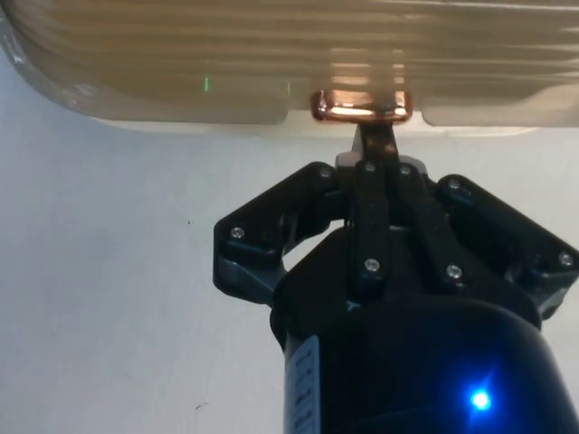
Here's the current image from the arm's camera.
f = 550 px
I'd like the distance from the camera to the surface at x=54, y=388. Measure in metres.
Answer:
I'd estimate 0.572 m.
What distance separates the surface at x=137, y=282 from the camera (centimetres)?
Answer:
52.8 cm, roughly.
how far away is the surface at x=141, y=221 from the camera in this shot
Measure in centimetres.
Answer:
The surface at x=141, y=221 sits about 50.1 cm away.
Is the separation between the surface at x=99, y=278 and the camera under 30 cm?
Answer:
No
